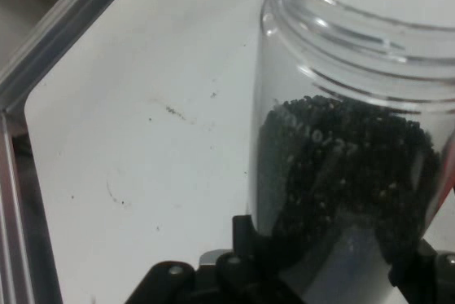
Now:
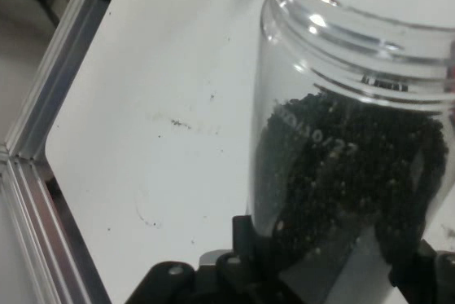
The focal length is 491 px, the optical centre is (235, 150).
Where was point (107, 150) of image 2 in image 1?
[91, 119]
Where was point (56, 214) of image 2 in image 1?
[15, 171]
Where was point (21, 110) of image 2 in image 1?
[8, 60]
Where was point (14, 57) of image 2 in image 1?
[10, 8]
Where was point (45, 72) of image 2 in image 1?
[44, 29]
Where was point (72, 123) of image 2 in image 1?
[62, 85]
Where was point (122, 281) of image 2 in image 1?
[73, 251]
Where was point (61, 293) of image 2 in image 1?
[1, 250]
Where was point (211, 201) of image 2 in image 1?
[186, 193]
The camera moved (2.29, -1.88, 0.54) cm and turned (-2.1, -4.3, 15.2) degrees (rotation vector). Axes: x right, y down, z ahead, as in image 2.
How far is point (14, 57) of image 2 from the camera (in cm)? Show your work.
Match in image 1: (10, 8)
Lens distortion: small
Without the rotation = (10, 8) rotated by (2.1, 4.3, -15.2) degrees = (21, 52)
Shift in x = 21 - 14 = 7 px, too small to triangulate
Depth by eye ~ 165.5 cm
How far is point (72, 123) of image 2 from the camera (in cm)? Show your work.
Match in image 1: (62, 85)
Lens distortion: small
Without the rotation = (62, 85) rotated by (2.1, 4.3, -15.2) degrees = (88, 111)
Shift in x = 88 - 72 = 16 px
Pixels from centre = 88 - 235 = -147 px
Depth = (focal length * move right - pixels from centre * move ahead) / shift = (491 * 2.29 - (-147) * 0.54) / 16 = (1124.39 - (-79.38)) / 16 = 1203.77 / 16 = 75.2 cm
